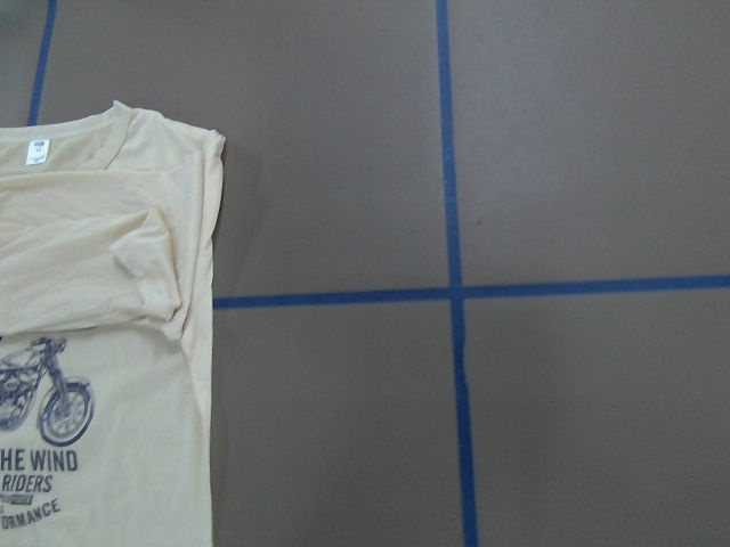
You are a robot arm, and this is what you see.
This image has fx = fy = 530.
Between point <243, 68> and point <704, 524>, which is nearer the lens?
point <704, 524>
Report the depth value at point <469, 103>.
0.449 m
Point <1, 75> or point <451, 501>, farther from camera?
point <1, 75>
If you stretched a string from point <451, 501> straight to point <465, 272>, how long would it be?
0.167 m
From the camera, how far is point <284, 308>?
0.427 m
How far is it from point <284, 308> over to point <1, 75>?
0.398 m
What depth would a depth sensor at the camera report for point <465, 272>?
0.412 m
